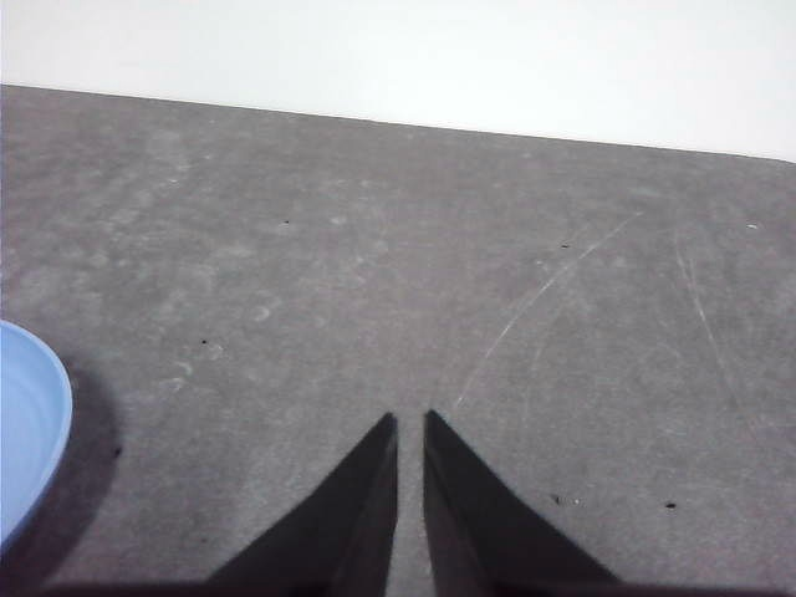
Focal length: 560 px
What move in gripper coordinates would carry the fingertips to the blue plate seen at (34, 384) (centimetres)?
It's 17.2 centimetres left, 5.9 centimetres down and 12.3 centimetres forward.

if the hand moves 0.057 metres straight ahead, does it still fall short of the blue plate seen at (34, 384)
Yep.

